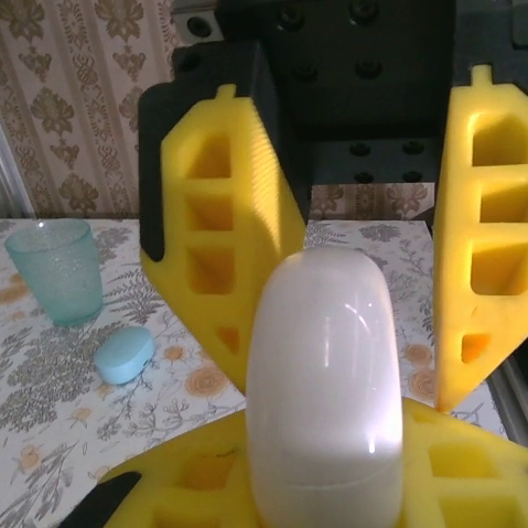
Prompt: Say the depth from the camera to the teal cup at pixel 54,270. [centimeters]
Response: 41.8 centimeters

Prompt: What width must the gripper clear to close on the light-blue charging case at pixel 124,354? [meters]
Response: 0.058 meters

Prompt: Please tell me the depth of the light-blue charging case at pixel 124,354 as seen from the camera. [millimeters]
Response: 387 millimeters

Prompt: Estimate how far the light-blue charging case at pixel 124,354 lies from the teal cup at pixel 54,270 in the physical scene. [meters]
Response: 0.117 meters

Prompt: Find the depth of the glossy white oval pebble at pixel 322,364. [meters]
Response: 0.054 meters

